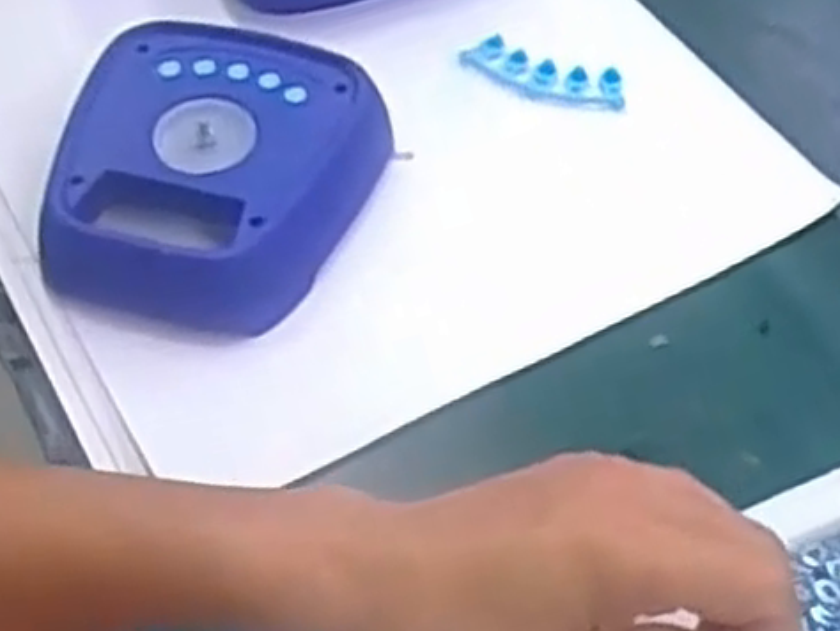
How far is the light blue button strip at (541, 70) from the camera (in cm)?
69.5
